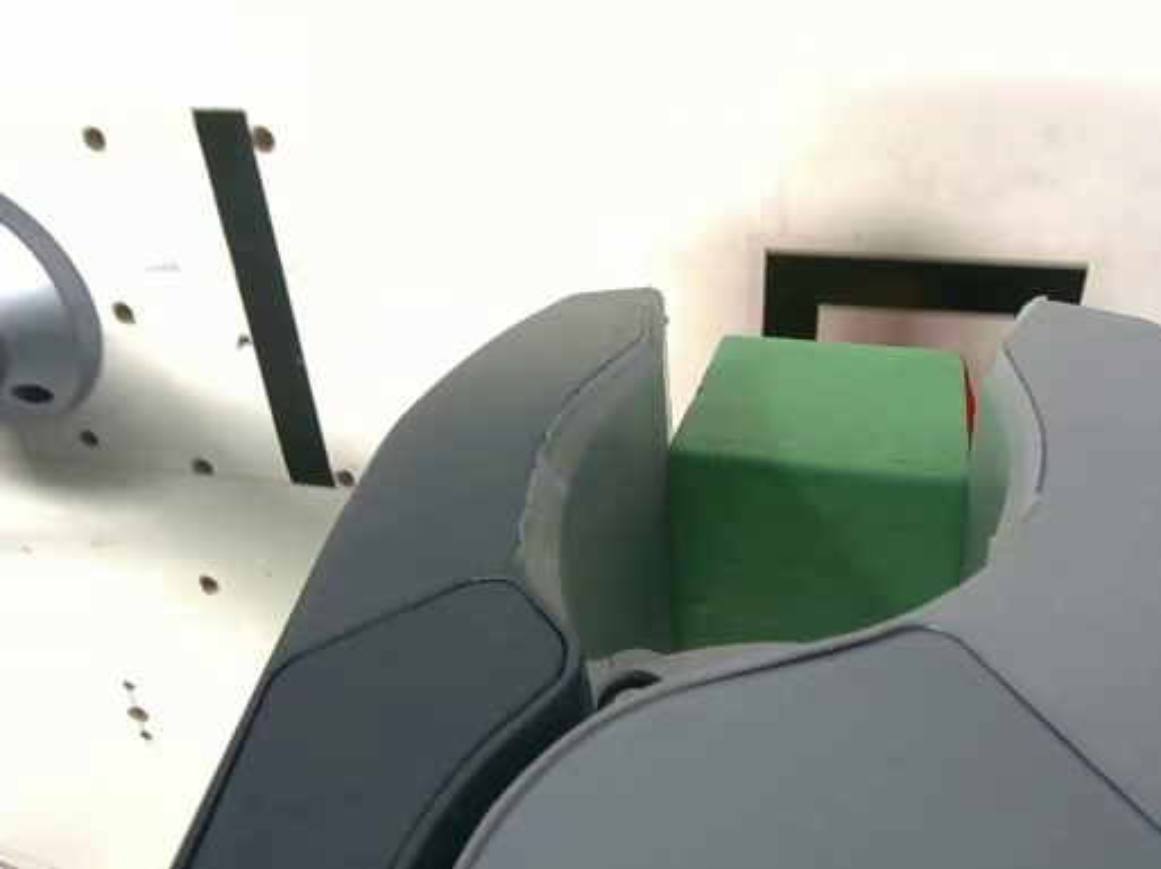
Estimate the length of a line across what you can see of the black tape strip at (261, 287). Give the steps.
Physical size ~ 14.7 cm
Endpoints: (217, 108), (310, 482)
Size in pixels = sqrt((310 - 217)**2 + (482 - 108)**2) = 385 px
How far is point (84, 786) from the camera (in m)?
0.49
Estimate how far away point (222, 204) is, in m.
0.31
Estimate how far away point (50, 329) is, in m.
0.33
